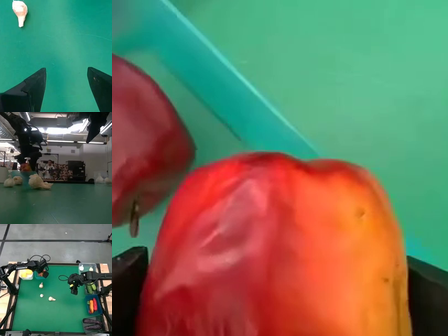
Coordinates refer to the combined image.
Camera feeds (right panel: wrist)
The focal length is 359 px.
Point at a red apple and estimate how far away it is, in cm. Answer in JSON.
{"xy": [275, 288], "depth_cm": 7.1}
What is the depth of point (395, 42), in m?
0.178
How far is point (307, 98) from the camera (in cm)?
18.2
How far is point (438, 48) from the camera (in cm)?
17.6
